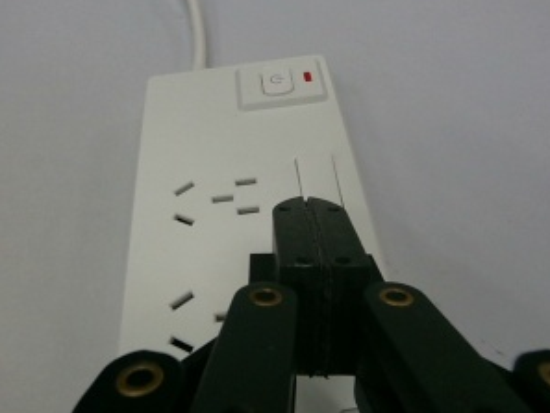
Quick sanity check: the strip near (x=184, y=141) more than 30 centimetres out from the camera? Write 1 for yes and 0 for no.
0
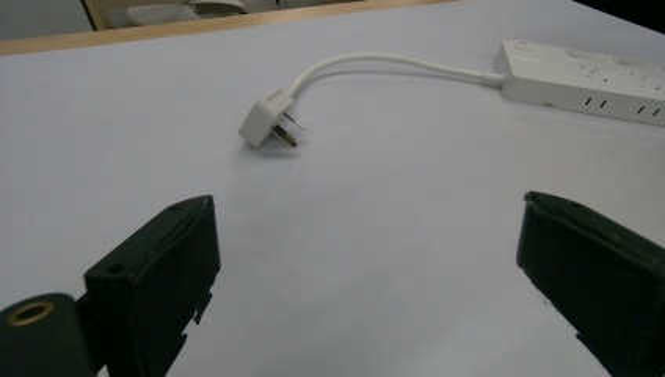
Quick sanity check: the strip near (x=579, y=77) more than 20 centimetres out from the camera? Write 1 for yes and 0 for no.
1
